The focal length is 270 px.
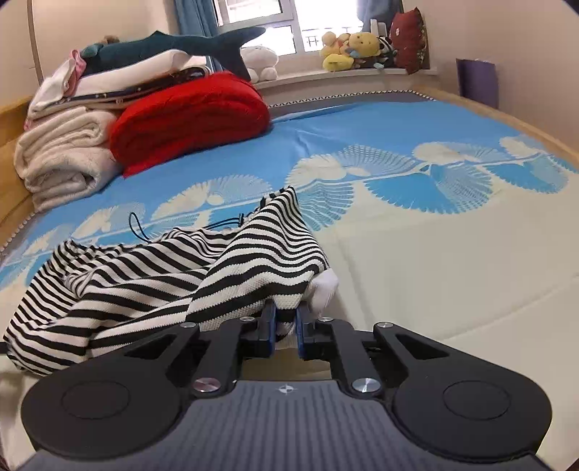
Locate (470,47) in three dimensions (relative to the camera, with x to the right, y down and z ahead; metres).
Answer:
(0.926, -0.979, 0.843)

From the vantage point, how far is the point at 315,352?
0.291 ft

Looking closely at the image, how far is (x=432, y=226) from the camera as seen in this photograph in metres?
0.353

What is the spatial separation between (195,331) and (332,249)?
0.291m

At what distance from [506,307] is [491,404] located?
0.270 meters

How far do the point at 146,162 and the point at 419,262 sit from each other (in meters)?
0.925

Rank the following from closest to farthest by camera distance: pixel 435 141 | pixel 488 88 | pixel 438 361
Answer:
pixel 438 361, pixel 435 141, pixel 488 88

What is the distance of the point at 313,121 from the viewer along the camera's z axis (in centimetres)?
90.1

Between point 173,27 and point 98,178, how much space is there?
1331mm

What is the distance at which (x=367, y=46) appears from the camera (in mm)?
1143

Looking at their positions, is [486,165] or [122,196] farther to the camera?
[122,196]

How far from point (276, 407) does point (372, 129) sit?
0.824 m

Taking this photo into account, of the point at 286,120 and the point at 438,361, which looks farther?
the point at 286,120

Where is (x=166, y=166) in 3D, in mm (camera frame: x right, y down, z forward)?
(-409, -261, 836)

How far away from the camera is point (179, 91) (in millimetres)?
750

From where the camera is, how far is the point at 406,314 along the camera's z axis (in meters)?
0.255

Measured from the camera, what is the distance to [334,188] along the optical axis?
49.2cm

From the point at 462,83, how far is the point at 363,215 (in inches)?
48.11

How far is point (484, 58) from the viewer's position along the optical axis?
0.828m

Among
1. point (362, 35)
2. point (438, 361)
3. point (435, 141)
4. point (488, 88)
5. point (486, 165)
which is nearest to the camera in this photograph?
point (438, 361)

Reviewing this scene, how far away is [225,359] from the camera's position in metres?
0.068

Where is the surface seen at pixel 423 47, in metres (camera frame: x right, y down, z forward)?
(0.751, -1.067, 1.048)
